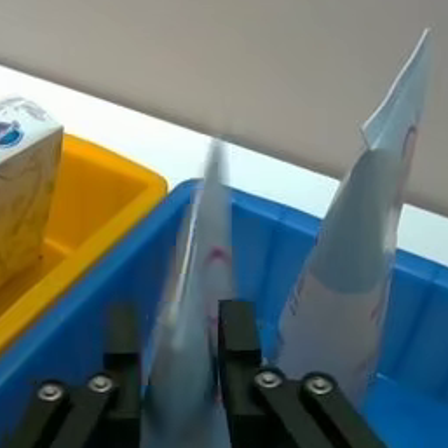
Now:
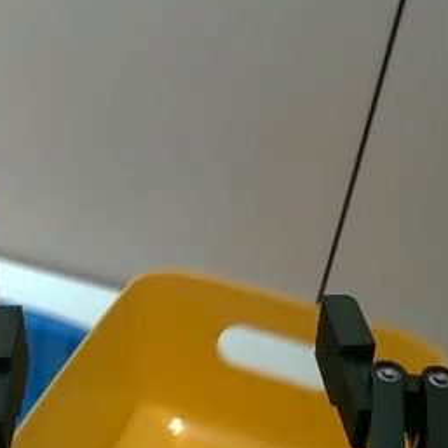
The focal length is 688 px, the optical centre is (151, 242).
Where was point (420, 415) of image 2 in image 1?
on the gripper
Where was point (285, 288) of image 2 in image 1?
out of view
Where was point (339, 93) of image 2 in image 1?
out of view
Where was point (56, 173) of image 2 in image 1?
[413, 54]
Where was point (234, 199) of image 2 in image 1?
out of view
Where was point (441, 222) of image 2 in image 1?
out of view
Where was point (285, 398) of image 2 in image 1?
out of view
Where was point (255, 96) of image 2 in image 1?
out of view
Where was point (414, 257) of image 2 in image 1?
out of view
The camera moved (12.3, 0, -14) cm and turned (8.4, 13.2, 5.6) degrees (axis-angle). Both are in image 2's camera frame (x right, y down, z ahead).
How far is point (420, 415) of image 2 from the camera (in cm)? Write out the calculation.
Same point in image 1: it moves with the camera, so can't triangulate
Depth by eye ≈ 14.8 cm
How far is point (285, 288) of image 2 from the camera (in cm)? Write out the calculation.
Same point in image 1: out of view, so can't triangulate
Depth by eye ≈ 52.7 cm
